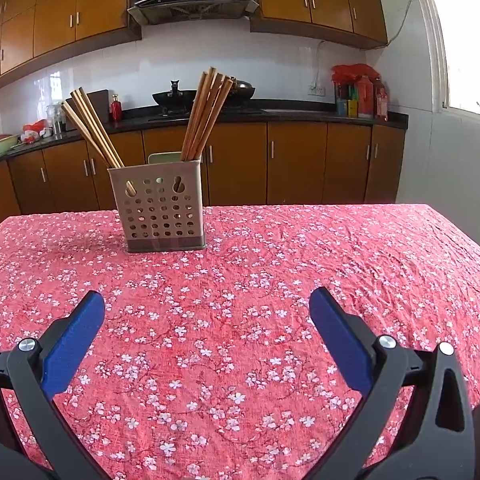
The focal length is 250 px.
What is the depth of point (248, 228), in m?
0.448
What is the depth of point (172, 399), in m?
0.175
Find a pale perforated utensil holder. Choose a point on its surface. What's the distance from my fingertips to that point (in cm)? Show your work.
Where the fingertips would meet: at (209, 288), depth: about 12.9 cm
Pale perforated utensil holder: at (162, 217), depth: about 36.9 cm
Forward = object depth - fingertip depth = 36.9 - 12.9 = 24.0 cm
Right of the fingertips: about -6.9 cm
Down from the fingertips: about -4.1 cm
Distance = sqrt(forward^2 + right^2 + down^2) = sqrt(24.0^2 + (-6.9)^2 + (-4.1)^2) = 25.3 cm
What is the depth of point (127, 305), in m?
0.285
